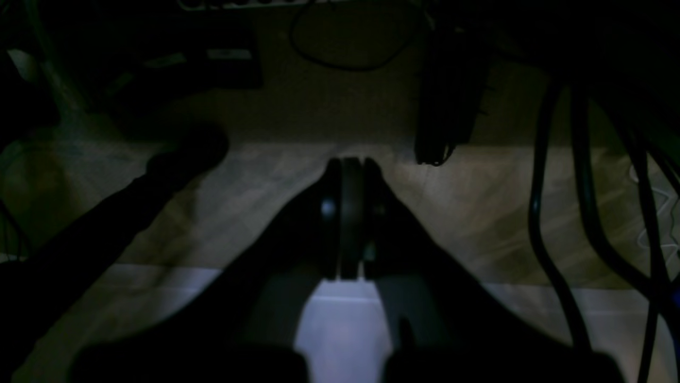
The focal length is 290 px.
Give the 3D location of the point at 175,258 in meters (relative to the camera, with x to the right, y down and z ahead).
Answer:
(-0.593, 0.224, 1.002)

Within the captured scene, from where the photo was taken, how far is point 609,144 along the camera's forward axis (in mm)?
618

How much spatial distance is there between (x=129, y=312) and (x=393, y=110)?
1.027m

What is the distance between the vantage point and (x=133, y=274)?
976mm

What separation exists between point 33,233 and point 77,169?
0.430 meters

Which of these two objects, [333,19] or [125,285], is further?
[125,285]

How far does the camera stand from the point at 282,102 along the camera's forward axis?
62.6 cm

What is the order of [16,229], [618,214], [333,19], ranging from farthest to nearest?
[16,229]
[618,214]
[333,19]

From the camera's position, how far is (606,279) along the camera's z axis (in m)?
0.881

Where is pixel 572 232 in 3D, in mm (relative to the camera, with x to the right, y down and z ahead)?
(622, 104, 784)

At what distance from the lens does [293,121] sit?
0.650 metres

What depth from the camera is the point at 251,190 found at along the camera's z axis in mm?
783

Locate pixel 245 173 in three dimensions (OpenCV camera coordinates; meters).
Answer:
(-0.262, -0.054, 0.752)

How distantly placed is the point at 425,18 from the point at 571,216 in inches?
24.90

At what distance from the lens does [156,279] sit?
97.1cm

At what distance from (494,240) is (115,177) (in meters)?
1.074

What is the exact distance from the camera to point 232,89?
618 millimetres

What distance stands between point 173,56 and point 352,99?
367 mm

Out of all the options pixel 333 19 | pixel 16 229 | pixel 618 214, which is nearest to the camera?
pixel 333 19

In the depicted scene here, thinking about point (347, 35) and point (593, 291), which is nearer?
point (347, 35)

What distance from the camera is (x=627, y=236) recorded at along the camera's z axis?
759 mm

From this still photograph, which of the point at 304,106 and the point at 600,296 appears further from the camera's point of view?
the point at 600,296

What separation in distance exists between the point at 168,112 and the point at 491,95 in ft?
2.320
